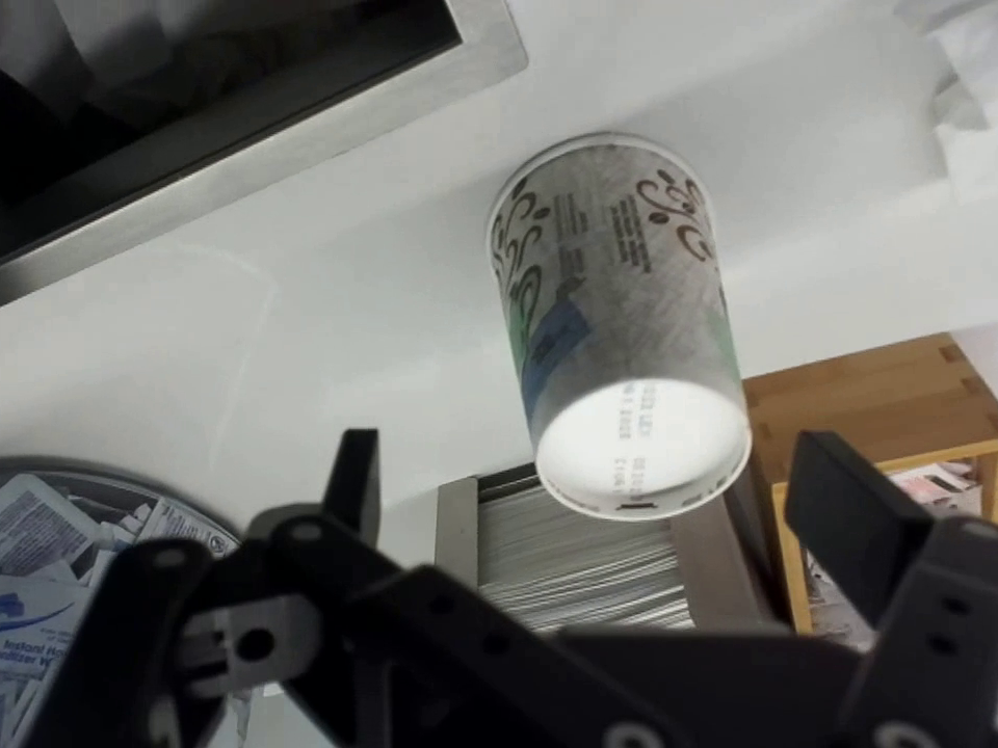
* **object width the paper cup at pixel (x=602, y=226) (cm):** 6.5
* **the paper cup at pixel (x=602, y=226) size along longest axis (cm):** 13.6
